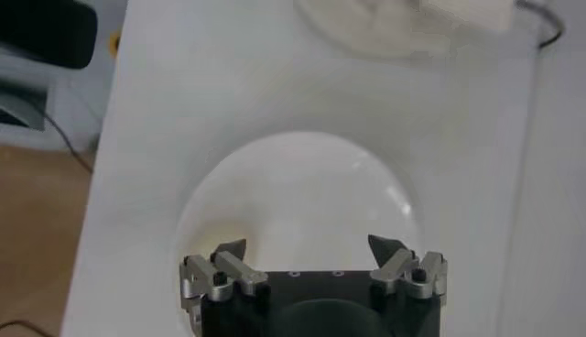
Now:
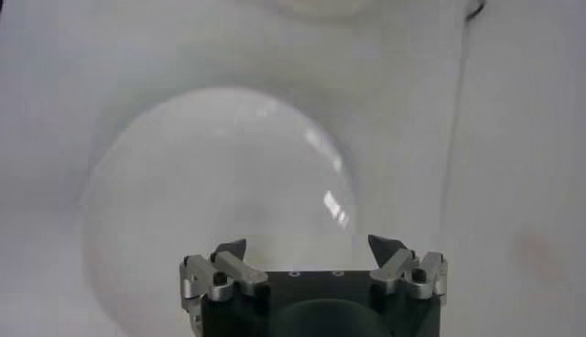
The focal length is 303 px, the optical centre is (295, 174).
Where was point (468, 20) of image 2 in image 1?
[540, 48]
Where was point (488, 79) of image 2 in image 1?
[563, 108]
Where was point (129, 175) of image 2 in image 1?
[211, 211]
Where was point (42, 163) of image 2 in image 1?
[140, 200]
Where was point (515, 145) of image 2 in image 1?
out of view
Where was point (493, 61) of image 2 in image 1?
[569, 89]
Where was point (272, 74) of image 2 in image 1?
[340, 113]
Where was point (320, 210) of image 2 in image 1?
hidden
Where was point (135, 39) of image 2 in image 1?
[219, 87]
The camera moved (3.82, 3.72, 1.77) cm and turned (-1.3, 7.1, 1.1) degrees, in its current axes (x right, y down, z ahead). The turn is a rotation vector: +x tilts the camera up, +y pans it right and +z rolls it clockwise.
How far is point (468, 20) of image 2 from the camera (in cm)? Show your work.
Match in image 1: (540, 48)
Lens distortion: small
With the camera's turn undone = (540, 48) rotated by (1.3, -7.1, -1.1) degrees = (483, 47)
Parallax in y = 47 - 20 = 27 px
Pixels from centre = 47 - 174 = -127 px
Depth = (focal length * move down - pixels from centre * move ahead) / parallax = (303 * 3.72 - (-127) * 1.77) / 27 = (1127.16 - (-224.79)) / 27 = 1351.95 / 27 = 50.1 cm
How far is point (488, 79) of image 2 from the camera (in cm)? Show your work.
Match in image 1: (563, 108)
Lens distortion: small
With the camera's turn undone = (563, 108) rotated by (1.3, -7.1, -1.1) degrees = (502, 103)
Parallax in y = 103 - 79 = 24 px
Pixels from centre = 103 - 174 = -71 px
Depth = (focal length * move down - pixels from centre * move ahead) / parallax = (303 * 3.72 - (-71) * 1.77) / 24 = (1127.16 - (-125.67)) / 24 = 1252.83 / 24 = 52.2 cm
